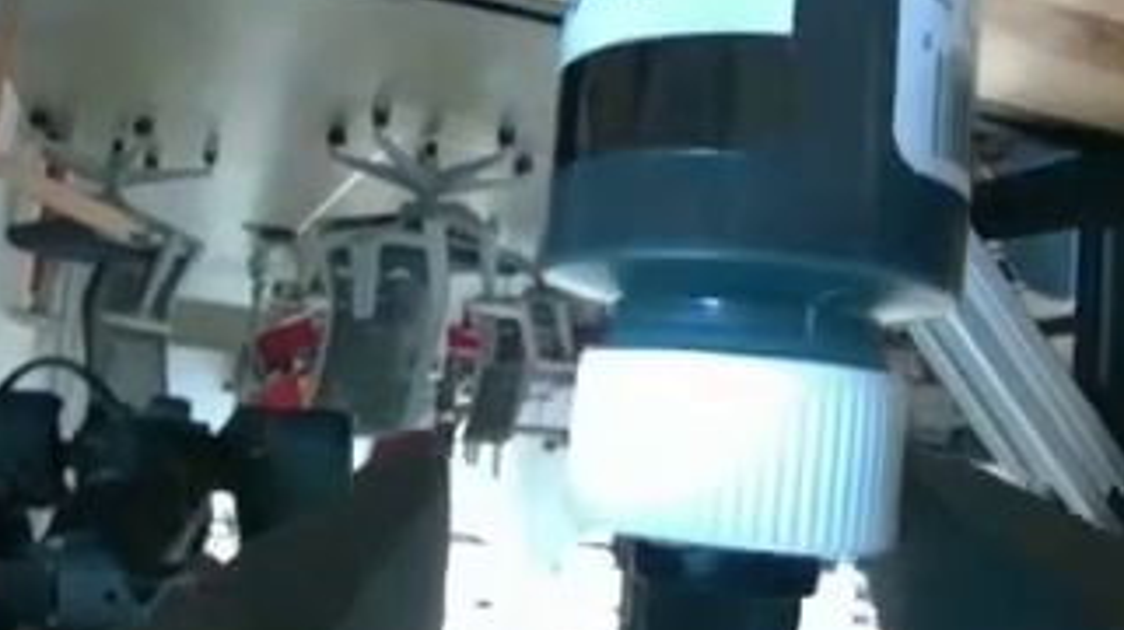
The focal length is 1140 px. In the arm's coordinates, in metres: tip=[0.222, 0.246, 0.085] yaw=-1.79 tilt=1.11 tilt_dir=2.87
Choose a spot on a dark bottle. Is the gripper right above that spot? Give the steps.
Dark bottle: at (737, 92)
Spot straight below the gripper: above the image
Error right in the image ≈ -0.003 m
Error up in the image ≈ 0.035 m, ignoring height (the point only appears below the landing spot because of the viewpoint)
Image right, in the arm's axes = (cos(yaw), sin(yaw)) = (cos(-1.79), sin(-1.79)) = (-0.217, -0.976)
Image up, in the arm's axes = (-sin(yaw), cos(yaw)) = (0.976, -0.217)
Move = error right · image right + error up · image up = -0.003 · (-0.217, -0.976) + 0.035 · (0.976, -0.217) = (0.035, -0.005) m
Target = tip + move = (0.222, 0.246) + (0.035, -0.005) = (0.257, 0.241) m
Distance to move = √(0.035² + (-0.005)²) = 0.035 m
Lined up (within 0.02 m)? 0.035 ≥ 0.02, so no
